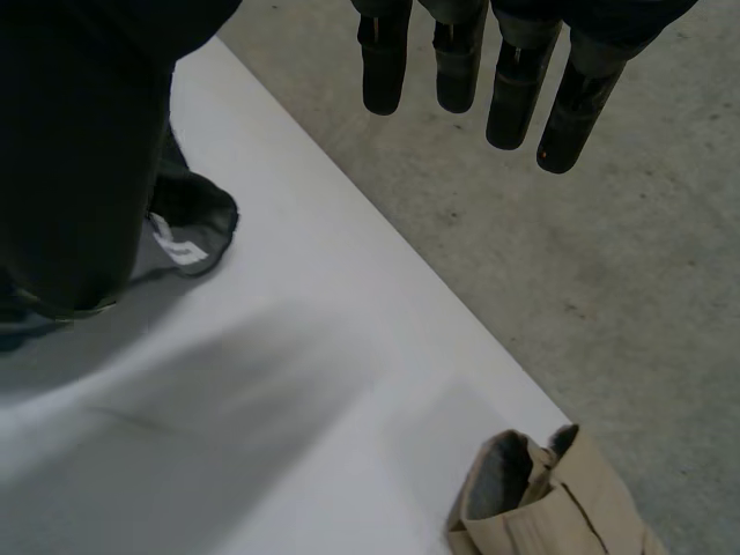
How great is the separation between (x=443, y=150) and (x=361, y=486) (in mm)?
479

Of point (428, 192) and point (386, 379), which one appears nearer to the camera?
point (386, 379)

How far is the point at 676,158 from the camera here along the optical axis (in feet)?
1.738

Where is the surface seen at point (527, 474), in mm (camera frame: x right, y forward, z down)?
(138, 385, 171)

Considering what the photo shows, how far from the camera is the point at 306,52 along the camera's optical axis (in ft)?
2.259

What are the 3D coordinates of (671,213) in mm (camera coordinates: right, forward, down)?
(366, 542, -73)

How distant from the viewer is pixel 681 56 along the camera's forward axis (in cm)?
51.1

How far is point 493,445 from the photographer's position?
0.402m

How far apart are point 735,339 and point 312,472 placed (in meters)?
0.549

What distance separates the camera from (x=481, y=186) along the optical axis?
0.625 meters

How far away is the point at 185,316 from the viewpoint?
27.9 centimetres

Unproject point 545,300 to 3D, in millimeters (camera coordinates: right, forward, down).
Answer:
(244, 619, 36)

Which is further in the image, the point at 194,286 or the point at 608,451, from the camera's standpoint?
the point at 608,451

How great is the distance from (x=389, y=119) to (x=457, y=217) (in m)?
0.173

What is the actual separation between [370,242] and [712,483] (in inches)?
21.12

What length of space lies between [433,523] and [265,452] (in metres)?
0.131

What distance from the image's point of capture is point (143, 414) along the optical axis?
0.718ft

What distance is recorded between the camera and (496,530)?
0.858 feet

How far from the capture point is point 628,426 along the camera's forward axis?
60.6 cm

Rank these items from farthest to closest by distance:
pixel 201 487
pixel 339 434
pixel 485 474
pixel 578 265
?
1. pixel 578 265
2. pixel 485 474
3. pixel 339 434
4. pixel 201 487

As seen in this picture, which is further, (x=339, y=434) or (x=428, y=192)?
(x=428, y=192)

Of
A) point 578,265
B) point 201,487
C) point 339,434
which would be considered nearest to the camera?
point 201,487

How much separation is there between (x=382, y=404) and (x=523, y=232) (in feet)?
1.190
